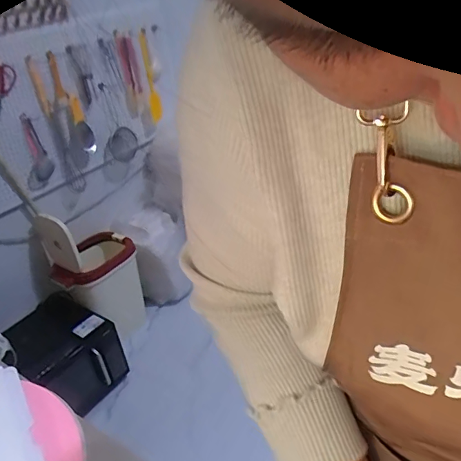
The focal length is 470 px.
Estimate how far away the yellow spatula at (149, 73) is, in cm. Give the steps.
Edge pixels: (143, 28), (158, 122)
True size ~ 37.8 cm
Apparent size = sqrt((158 - 143)**2 + (122 - 28)**2) = 95 px
Depth = focal length * true size / apparent size = 470 * 37.8 / 95 = 187.0 cm
